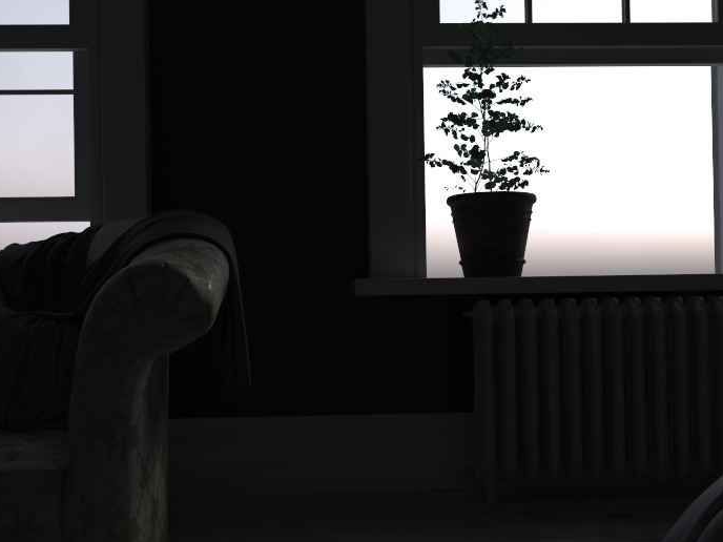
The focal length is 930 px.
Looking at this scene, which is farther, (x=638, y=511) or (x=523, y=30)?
(x=523, y=30)

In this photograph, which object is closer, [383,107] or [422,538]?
[422,538]

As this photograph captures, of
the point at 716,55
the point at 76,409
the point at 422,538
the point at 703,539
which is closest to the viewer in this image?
the point at 703,539

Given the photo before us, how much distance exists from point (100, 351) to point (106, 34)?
1.99 m

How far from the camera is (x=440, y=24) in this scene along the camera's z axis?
13.1 feet

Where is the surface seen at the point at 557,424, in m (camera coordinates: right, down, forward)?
(0.78, 0.61, 3.71)

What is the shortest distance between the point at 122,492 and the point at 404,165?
81.0 inches

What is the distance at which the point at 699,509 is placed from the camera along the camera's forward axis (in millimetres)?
1729

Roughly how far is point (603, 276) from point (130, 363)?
2179 millimetres

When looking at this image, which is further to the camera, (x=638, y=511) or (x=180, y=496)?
(x=180, y=496)

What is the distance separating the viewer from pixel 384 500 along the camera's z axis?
12.5 feet

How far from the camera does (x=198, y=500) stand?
3.86 m

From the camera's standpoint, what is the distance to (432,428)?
13.2ft

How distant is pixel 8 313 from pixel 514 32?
237 centimetres

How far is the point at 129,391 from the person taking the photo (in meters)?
2.33

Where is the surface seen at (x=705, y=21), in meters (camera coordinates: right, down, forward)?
(1.49, -1.08, 4.10)

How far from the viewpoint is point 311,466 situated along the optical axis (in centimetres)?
398

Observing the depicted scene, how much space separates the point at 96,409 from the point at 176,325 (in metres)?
0.29

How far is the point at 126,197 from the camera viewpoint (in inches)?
152

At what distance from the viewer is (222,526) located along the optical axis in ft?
11.2

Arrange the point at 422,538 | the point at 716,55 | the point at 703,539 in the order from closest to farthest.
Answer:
the point at 703,539 → the point at 422,538 → the point at 716,55

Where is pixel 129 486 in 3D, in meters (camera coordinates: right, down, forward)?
(-0.59, 0.55, 2.34)

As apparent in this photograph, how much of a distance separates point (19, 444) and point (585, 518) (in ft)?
6.81
